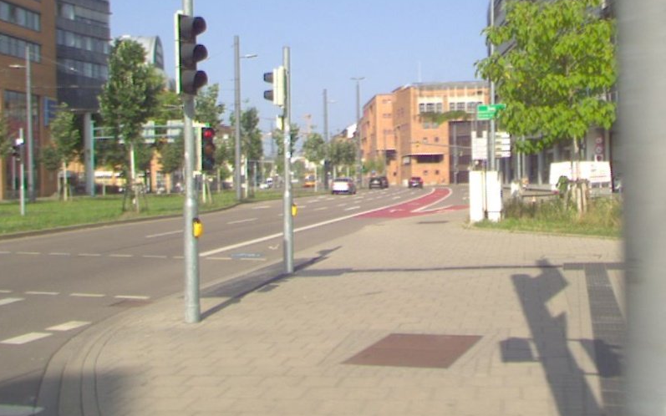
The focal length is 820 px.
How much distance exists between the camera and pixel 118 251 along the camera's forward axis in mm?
17288

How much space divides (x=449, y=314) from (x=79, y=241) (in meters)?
12.9

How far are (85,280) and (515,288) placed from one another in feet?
21.4

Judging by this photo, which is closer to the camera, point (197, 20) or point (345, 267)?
point (197, 20)

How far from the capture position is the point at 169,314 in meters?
9.37

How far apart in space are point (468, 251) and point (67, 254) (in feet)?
25.8

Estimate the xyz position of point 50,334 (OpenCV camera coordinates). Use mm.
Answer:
(-2826, 1224, 8456)

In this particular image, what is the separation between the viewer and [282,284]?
38.2ft

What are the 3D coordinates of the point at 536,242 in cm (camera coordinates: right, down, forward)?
(394, 64, 1566)

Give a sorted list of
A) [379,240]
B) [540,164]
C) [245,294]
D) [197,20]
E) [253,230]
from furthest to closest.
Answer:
1. [540,164]
2. [253,230]
3. [379,240]
4. [245,294]
5. [197,20]

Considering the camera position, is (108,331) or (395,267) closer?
(108,331)

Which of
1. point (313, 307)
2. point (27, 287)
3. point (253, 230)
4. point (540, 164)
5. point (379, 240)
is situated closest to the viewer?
point (313, 307)

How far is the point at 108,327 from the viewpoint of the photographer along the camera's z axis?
890 centimetres

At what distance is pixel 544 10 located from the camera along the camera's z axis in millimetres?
19695

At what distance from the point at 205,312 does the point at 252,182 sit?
44.7 meters

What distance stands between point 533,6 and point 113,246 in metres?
11.9

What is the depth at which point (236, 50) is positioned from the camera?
164ft

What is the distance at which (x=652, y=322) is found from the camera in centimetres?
765

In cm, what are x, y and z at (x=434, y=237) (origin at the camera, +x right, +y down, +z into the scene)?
(228, 63, 1819)

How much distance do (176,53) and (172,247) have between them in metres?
10.0

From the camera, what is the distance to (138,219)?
90.3 ft

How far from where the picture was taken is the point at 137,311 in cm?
971

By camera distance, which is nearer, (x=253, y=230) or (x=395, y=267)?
(x=395, y=267)
